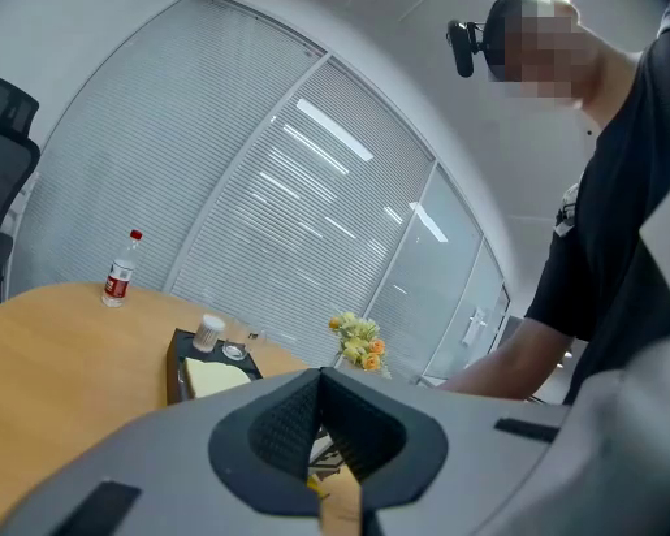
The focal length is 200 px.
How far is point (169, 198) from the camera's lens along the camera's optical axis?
2.275 feet

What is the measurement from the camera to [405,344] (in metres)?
1.552

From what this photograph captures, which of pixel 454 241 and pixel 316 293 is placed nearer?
pixel 316 293

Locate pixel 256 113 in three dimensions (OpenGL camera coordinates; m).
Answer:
(-0.382, 0.797, -0.801)

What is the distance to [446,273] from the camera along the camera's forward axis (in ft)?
5.449

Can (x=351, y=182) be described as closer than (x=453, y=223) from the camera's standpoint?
Yes

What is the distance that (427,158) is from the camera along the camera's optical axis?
137.5 cm

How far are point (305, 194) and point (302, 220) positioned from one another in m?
0.140

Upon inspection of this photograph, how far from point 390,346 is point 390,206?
105.1 centimetres

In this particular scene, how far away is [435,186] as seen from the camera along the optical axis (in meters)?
1.443

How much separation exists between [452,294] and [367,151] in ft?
4.856

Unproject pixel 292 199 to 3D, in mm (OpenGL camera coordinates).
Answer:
(-218, 355, -964)

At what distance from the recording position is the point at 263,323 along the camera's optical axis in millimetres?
991

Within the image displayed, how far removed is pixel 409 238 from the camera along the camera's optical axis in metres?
1.374

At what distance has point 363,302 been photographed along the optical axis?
1.276 m

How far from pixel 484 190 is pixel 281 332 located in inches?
96.25

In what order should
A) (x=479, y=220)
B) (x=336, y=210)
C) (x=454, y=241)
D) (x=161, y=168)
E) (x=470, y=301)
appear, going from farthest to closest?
(x=470, y=301)
(x=479, y=220)
(x=454, y=241)
(x=336, y=210)
(x=161, y=168)

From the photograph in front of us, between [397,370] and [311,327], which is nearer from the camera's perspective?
[311,327]

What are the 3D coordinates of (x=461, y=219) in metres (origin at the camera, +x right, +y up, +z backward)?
(1.180, 0.448, -1.665)

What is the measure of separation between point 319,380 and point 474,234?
2.275 metres

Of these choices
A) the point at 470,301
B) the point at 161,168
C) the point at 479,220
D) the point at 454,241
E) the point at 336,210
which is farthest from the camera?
the point at 470,301

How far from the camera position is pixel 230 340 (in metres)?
0.427

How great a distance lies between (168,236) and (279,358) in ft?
2.475
